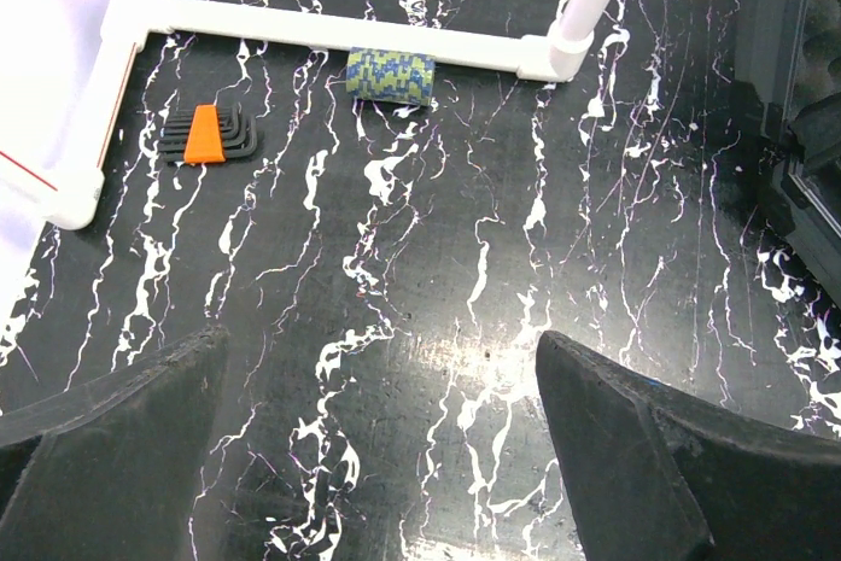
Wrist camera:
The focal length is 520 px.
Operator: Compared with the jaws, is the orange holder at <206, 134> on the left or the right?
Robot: Left.
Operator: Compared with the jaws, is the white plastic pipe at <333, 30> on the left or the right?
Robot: Left.
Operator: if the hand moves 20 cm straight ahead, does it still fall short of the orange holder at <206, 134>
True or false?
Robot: True.
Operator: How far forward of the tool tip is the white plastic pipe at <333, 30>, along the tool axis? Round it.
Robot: 14 in.
